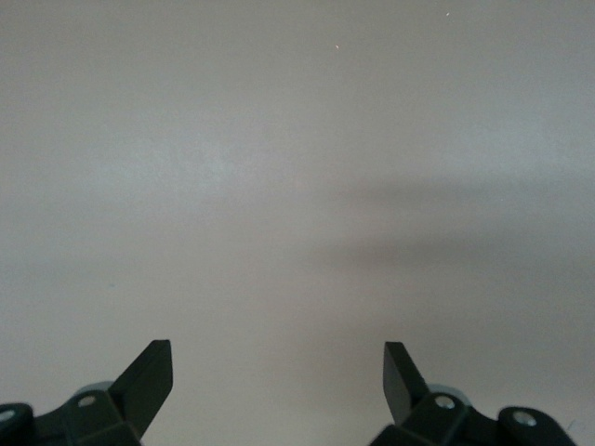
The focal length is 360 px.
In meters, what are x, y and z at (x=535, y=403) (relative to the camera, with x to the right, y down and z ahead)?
(0.397, 0.297, 0.606)

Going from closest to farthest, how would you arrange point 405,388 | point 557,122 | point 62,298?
point 405,388
point 557,122
point 62,298

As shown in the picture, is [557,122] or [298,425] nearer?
[557,122]

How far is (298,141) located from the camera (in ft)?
1.68

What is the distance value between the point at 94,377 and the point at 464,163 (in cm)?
70.1

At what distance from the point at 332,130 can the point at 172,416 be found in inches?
20.96

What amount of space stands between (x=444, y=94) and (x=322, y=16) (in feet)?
0.65

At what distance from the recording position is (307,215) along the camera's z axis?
53.0 centimetres

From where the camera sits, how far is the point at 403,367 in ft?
0.39

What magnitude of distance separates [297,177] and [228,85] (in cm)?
16.3

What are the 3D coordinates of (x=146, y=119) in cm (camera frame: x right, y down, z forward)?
(-22.2, -15.7, 51.8)

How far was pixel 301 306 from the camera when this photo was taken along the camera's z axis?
0.56 m

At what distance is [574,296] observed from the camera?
534 mm

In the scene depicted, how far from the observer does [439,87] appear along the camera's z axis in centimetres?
49.4

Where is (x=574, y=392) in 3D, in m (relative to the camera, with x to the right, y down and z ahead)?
(0.425, 0.256, 0.558)

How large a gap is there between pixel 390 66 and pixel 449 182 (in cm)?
18.1

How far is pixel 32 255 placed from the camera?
1.831ft

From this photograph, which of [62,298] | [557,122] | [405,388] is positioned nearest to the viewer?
[405,388]

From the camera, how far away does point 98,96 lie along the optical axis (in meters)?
0.52

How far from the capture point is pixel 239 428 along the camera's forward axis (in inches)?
23.24

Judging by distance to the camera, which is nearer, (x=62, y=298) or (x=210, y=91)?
(x=210, y=91)

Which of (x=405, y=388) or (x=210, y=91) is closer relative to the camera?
(x=405, y=388)

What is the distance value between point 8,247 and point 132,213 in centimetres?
20.9
